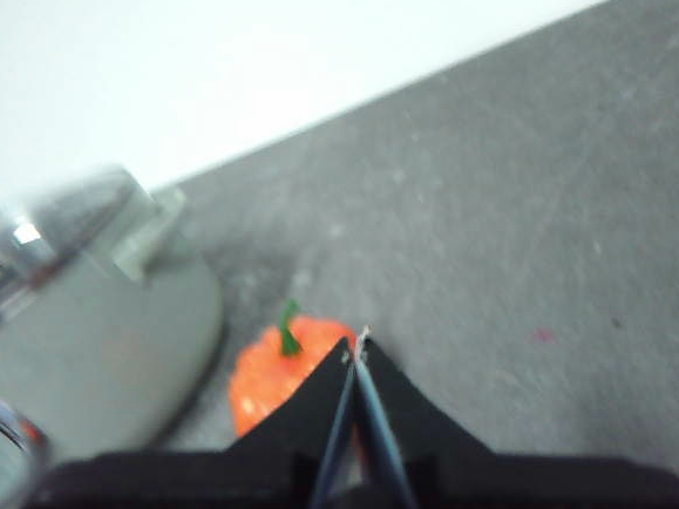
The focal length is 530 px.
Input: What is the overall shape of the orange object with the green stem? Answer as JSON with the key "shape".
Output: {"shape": "round"}
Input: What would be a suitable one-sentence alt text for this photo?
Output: A robot gripper hovers over a small orange pumpkin beside a silvery pot on a grey surface.
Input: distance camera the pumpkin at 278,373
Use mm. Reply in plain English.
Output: The z-distance from the camera to the pumpkin at 278,373 is 280 mm.
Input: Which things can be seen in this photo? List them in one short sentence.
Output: A silvery pot, a small orange pumpkin with a green stem, a dark gripper and a grey surface are in view.
